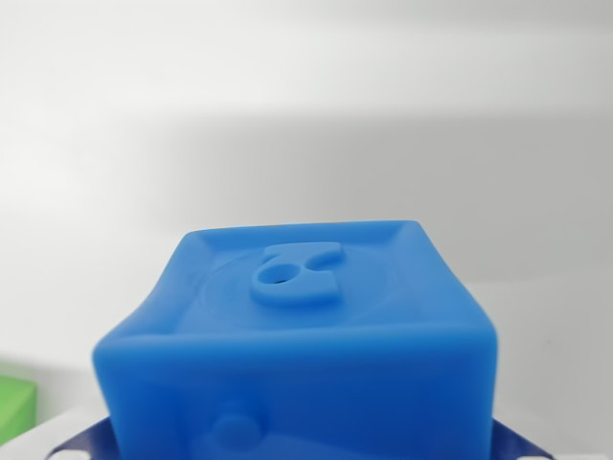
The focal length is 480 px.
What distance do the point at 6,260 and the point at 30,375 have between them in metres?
0.050

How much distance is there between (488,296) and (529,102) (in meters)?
0.076

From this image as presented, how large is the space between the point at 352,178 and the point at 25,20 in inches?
4.97

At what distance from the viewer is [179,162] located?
18.1 centimetres

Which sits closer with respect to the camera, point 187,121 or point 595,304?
point 187,121

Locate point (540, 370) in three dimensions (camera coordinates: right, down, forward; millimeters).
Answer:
(95, 58, 205)

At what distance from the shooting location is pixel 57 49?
170 millimetres

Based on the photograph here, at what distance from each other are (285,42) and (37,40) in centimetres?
8.6

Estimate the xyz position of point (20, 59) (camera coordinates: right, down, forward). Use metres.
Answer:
(-0.102, -0.060, 0.170)

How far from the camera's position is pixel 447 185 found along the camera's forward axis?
18.4 centimetres

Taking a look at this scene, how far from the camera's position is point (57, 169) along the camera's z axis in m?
0.181

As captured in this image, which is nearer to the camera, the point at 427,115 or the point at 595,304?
the point at 427,115

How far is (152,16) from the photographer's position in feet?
0.550

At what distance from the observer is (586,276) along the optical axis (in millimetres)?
195

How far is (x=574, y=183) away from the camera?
7.27 inches

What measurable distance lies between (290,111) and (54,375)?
0.146 metres

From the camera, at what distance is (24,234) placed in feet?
0.612

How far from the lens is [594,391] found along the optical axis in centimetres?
20.9

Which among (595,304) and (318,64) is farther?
(595,304)

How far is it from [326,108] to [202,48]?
1.89 inches

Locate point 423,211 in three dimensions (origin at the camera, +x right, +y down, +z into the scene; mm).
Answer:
(42, -8, 187)
